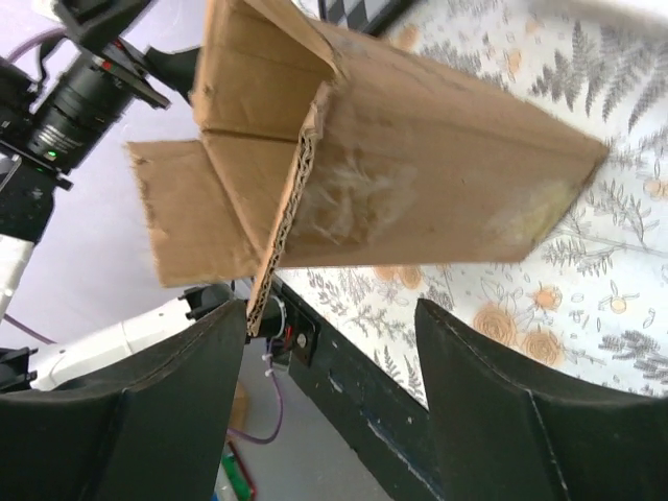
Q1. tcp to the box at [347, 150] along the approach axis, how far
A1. 52 millimetres

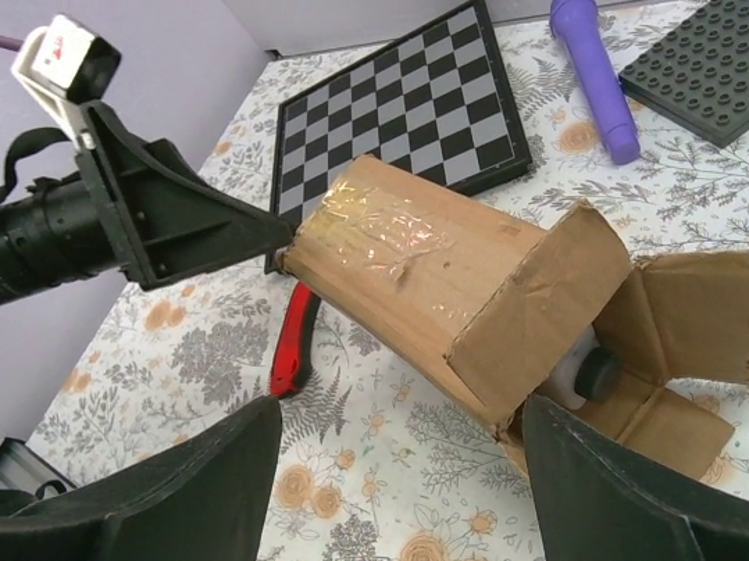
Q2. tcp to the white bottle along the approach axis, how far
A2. 139 millimetres

